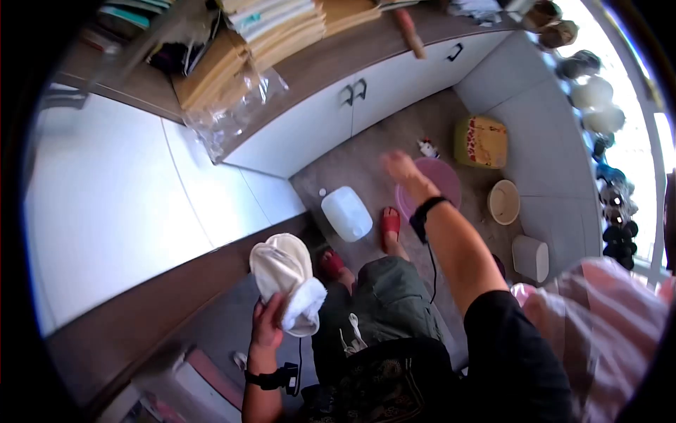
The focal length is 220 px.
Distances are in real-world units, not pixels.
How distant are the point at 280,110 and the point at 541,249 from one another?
1454mm

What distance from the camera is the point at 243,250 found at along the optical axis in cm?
37.8

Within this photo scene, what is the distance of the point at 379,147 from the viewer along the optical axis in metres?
1.131

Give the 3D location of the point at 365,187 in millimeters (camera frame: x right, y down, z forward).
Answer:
(82, -185, 1153)

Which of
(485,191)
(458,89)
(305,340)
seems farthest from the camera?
(485,191)

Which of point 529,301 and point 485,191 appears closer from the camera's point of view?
point 529,301

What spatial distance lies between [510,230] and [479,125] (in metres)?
0.736

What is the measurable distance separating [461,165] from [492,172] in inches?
7.95

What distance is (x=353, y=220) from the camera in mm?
849

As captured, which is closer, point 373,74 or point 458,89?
point 373,74

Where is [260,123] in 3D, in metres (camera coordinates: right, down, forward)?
(-0.196, -0.214, 0.410)

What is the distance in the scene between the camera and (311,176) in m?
1.141

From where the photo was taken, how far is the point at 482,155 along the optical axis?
3.068ft

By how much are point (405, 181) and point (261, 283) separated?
34.4 cm

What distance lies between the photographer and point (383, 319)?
1.703 feet

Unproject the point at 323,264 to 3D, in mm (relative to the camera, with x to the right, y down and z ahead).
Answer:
(-141, 231, 1133)

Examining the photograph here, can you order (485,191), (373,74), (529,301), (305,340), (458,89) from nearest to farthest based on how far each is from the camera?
1. (529,301)
2. (373,74)
3. (305,340)
4. (458,89)
5. (485,191)

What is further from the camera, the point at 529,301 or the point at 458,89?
the point at 458,89

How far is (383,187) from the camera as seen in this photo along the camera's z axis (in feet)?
3.730

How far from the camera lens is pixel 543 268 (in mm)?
909

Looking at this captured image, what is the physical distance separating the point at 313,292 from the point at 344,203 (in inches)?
20.56

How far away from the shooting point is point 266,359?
0.322m

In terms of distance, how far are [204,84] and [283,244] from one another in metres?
0.395
